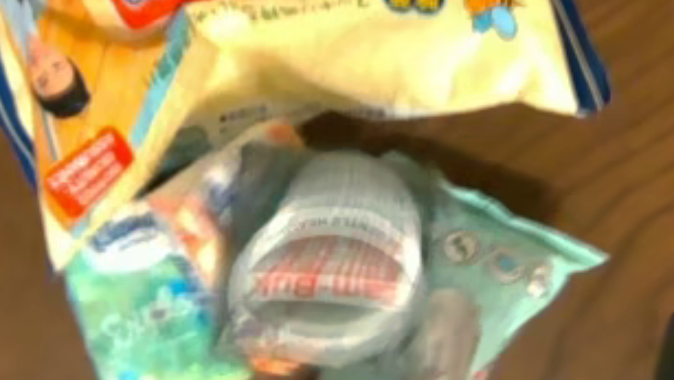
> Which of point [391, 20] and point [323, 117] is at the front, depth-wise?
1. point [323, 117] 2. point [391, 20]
2
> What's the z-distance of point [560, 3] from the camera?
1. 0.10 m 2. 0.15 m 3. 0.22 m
3
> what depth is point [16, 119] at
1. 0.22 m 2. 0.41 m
1
